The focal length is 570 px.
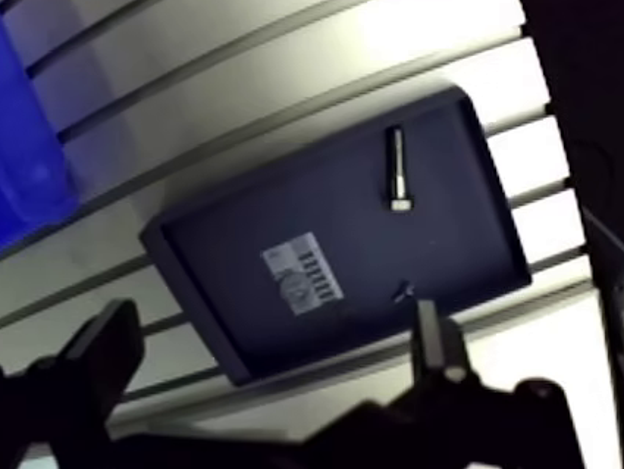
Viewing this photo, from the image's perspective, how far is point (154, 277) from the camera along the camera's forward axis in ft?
1.246

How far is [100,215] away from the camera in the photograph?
0.364m

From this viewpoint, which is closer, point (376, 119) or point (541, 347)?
point (376, 119)

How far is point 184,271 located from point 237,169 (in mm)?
71

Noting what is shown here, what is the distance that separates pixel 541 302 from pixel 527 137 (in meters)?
0.116

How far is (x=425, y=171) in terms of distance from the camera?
0.326 m

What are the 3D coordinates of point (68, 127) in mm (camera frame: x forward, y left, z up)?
(345, 163, 71)

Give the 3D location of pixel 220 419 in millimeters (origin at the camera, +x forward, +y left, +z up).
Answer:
(411, 71, -140)

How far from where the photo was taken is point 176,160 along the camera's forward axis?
349mm

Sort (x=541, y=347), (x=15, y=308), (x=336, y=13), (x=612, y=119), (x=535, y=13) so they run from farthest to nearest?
(x=612, y=119) → (x=535, y=13) → (x=15, y=308) → (x=541, y=347) → (x=336, y=13)

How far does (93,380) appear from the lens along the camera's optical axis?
0.464ft

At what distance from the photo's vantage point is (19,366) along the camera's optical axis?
0.429 meters

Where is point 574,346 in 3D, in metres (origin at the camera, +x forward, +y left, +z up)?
(0.359, -0.183, -0.078)

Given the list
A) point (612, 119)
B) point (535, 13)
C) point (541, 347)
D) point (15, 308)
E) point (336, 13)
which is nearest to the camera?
point (336, 13)

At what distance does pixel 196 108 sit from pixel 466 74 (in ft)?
0.525

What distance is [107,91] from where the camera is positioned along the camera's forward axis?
0.328m

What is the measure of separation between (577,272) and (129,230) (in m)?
0.303

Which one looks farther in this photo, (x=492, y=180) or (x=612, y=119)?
(x=612, y=119)

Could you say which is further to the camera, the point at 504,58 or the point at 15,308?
the point at 15,308

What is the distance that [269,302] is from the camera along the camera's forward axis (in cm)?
37.0

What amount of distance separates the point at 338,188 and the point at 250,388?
6.95 inches

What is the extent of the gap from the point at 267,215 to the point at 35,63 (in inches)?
7.41

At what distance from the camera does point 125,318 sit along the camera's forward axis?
6.46 inches
